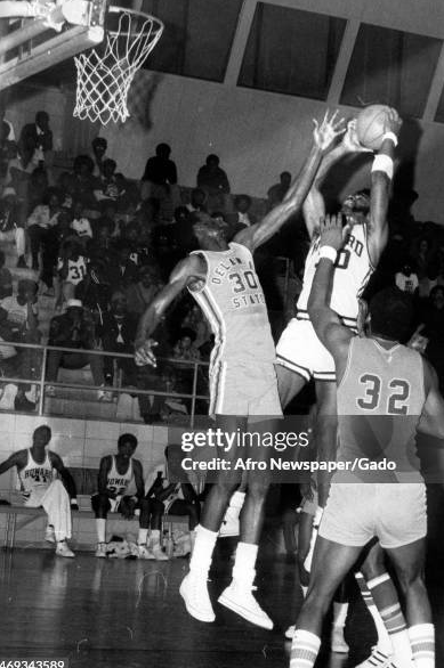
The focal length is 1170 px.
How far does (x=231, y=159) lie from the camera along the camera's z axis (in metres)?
18.0

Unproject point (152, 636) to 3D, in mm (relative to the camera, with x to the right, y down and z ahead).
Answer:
(-424, 1847, 7162)

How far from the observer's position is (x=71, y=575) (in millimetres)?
10393

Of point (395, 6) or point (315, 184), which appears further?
point (395, 6)

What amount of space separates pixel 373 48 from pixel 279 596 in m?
11.1

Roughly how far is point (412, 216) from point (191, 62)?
13.6 ft

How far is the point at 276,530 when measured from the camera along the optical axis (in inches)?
533

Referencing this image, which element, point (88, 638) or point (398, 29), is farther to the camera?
point (398, 29)

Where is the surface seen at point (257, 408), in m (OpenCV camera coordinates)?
(0.23, 0.49, 7.63)

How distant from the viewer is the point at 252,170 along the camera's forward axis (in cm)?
1814

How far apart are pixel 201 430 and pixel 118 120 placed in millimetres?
5495

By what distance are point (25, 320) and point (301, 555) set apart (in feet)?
22.0

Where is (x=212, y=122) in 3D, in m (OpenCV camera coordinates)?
(-0.14, -3.24, 18.00)

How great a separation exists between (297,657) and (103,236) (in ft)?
32.8

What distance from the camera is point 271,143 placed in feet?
59.9

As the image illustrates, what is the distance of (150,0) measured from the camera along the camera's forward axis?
16.8m

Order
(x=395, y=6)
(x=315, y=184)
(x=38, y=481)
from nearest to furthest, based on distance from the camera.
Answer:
(x=315, y=184) → (x=38, y=481) → (x=395, y=6)

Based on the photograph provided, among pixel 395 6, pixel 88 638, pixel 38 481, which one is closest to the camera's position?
pixel 88 638

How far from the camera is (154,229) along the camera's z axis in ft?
50.3

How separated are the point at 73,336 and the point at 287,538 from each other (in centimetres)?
343

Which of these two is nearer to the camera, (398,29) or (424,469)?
(424,469)

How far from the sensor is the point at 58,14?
708 centimetres

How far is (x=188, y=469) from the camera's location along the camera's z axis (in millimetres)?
13744
